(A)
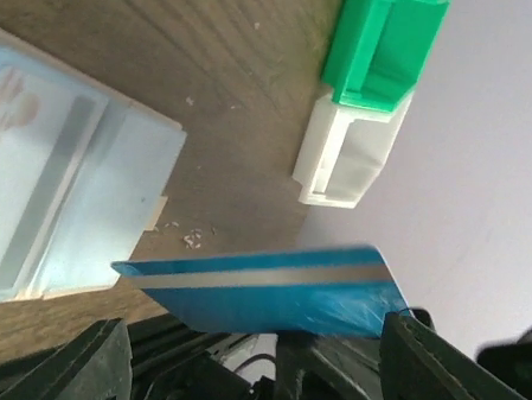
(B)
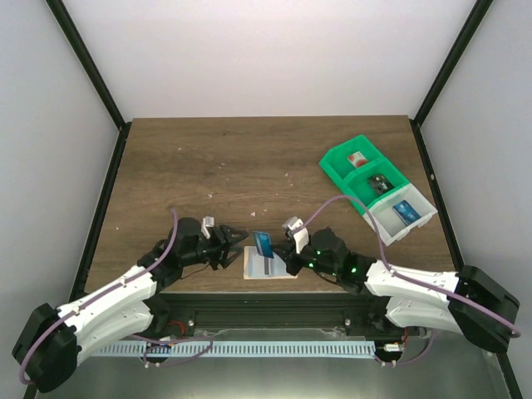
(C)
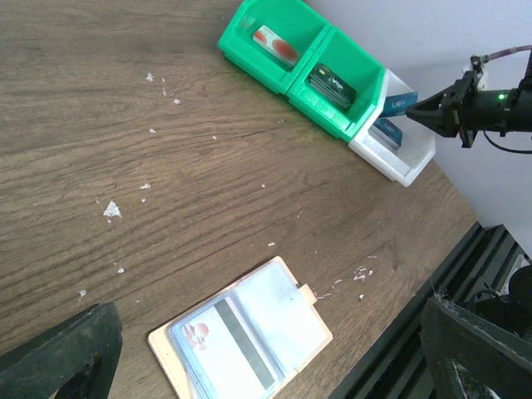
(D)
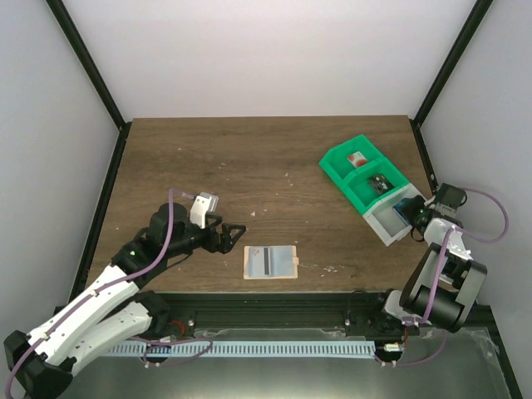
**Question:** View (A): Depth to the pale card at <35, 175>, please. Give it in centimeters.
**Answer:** Approx. 17.4 centimetres.

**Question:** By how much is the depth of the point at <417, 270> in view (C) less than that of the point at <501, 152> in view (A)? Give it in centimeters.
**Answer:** 24.7 centimetres.

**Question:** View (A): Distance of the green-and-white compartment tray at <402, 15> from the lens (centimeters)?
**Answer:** Approx. 55.8 centimetres.

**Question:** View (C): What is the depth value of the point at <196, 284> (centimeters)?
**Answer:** Approx. 30.6 centimetres.

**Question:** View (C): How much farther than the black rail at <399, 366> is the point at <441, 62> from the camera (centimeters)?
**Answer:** Approx. 28.4 centimetres.

